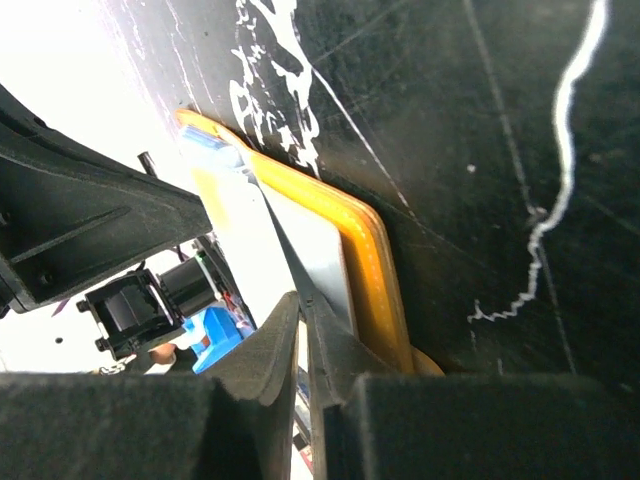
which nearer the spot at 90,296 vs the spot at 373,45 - The spot at 373,45.
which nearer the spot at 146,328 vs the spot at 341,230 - The spot at 341,230.
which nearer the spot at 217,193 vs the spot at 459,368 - The spot at 459,368.
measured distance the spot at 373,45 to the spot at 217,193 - 0.136 meters.
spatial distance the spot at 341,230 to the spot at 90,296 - 0.420 meters.
